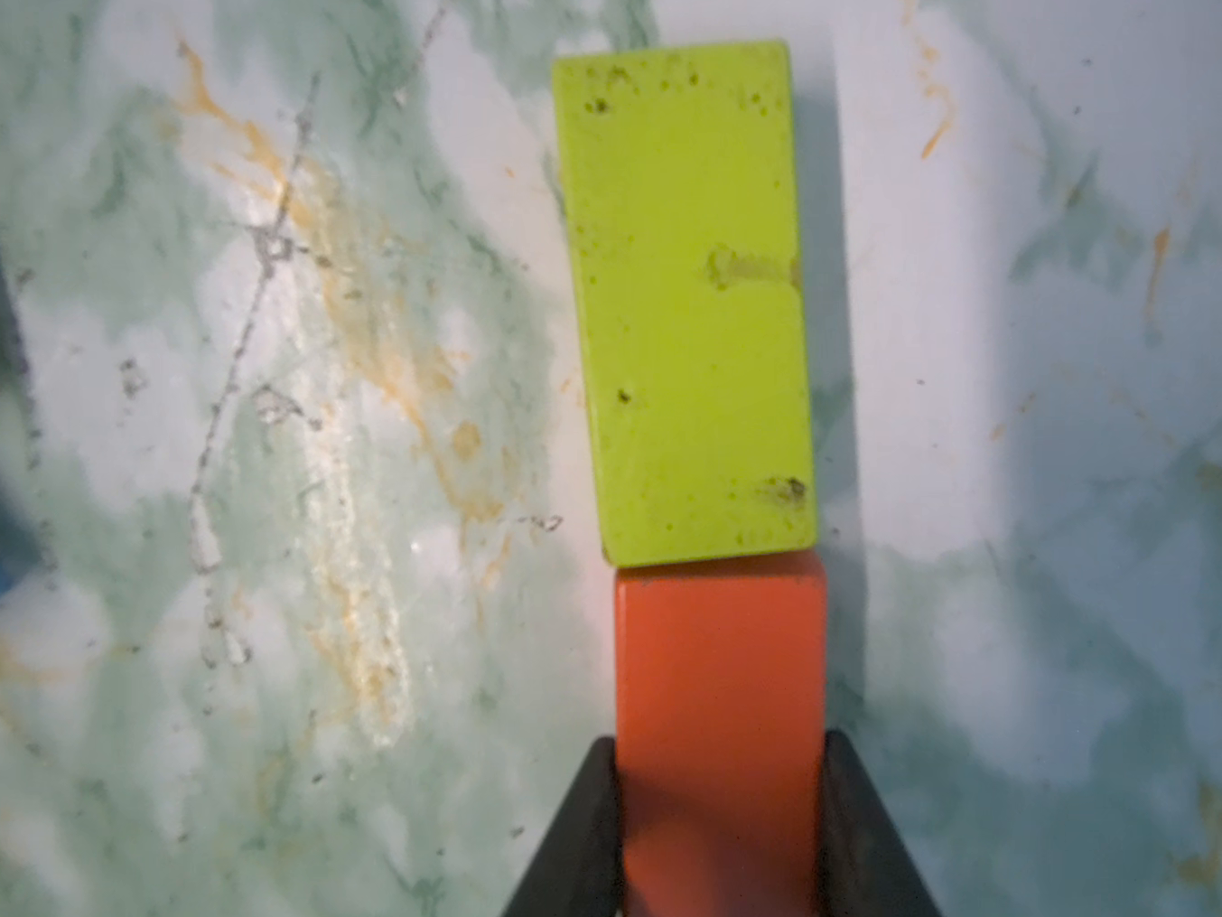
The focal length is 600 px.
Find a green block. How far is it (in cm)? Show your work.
Location: (675, 124)
Edges: (578, 314), (800, 294)
Span in pixels = √((800 − 578)² + (314 − 294)²) = 223 px
Physical span ≈ 2.8 cm
Distance from the camera = focal length × physical span ÷ span in pixels = 600 × 2.8 ÷ 223 = 7.5 cm
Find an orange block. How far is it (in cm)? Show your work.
Location: (723, 628)
Edges: (618, 766), (820, 766)
Span in pixels = 820 − 618 = 202 px
Physical span ≈ 2.8 cm
Distance from the camera = focal length × physical span ÷ span in pixels = 600 × 2.8 ÷ 202 = 8.3 cm
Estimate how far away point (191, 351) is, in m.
0.09
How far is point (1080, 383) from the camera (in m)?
0.10
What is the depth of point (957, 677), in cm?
10.1
